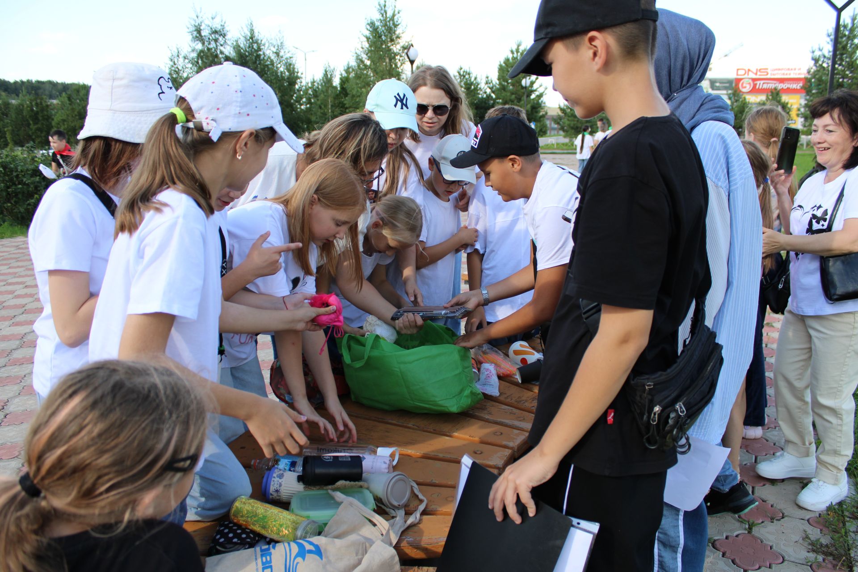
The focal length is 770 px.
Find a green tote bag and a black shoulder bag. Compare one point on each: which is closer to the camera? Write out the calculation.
Green tote bag: at (411, 371), depth ~ 193.5 cm
Black shoulder bag: at (672, 385), depth ~ 125.3 cm
Depths: 125.3 < 193.5
Closer: black shoulder bag
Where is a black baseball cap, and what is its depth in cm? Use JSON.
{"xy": [498, 140], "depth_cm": 202.5}
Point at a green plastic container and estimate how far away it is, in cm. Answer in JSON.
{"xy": [326, 503], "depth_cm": 162.3}
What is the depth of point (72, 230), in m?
1.466
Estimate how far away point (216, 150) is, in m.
1.431
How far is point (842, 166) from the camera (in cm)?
227.9
